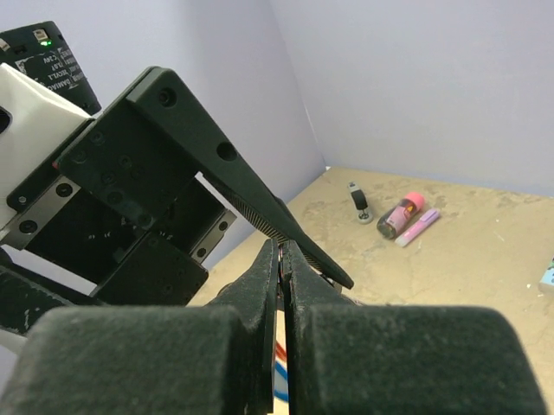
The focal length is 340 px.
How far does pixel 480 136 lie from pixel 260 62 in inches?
22.19

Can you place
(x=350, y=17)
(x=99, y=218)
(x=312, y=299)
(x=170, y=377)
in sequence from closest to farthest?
(x=170, y=377), (x=312, y=299), (x=99, y=218), (x=350, y=17)

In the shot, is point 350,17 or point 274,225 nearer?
point 274,225

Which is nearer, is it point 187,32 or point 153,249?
point 153,249

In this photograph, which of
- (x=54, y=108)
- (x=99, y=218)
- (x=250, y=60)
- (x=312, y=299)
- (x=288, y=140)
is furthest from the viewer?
(x=288, y=140)

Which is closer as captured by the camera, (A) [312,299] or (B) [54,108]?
(A) [312,299]

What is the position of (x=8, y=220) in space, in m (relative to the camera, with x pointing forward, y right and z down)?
(0.132, -0.108, 0.003)

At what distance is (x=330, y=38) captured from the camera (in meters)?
0.82

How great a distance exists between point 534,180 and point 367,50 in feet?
1.45

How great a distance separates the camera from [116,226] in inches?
6.47

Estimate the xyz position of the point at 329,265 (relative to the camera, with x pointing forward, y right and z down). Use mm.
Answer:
(151, 21, 24)

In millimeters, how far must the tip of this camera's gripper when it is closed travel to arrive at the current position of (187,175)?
58

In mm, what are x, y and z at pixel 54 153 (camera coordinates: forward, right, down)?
(135, -92, -24)

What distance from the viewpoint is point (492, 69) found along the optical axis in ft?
1.98

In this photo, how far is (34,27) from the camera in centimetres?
17.0

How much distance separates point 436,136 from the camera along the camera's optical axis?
765mm

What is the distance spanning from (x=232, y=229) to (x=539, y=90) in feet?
2.38

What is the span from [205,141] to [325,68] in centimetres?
82.4

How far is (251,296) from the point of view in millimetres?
86

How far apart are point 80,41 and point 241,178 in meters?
0.69

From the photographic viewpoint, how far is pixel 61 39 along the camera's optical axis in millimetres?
182

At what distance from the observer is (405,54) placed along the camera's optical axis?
0.70 metres

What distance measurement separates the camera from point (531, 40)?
541mm

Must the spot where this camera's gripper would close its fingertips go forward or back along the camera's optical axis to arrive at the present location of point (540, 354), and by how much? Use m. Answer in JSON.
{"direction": "forward", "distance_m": 0.295}

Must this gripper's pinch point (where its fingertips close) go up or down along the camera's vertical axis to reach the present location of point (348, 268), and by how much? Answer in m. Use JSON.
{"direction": "down", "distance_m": 0.101}

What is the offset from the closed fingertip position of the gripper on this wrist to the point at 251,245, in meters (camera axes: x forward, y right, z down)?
(0.758, -0.082, 0.072)

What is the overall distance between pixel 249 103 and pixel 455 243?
1.981 ft
